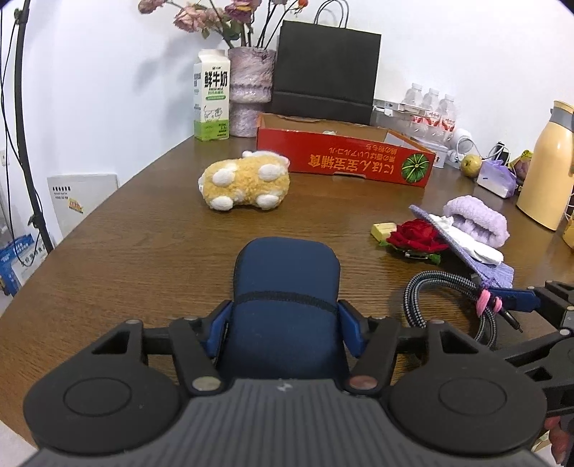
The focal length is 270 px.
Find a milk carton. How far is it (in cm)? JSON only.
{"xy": [212, 68], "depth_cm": 51.4}
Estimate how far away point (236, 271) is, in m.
0.162
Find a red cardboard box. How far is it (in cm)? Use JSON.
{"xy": [318, 146], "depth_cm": 41.3}
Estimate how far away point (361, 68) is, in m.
0.548
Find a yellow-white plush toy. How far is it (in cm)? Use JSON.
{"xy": [255, 179], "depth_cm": 28.6}
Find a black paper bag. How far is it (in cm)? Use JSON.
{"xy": [325, 67], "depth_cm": 55.8}
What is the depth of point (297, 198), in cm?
35.1
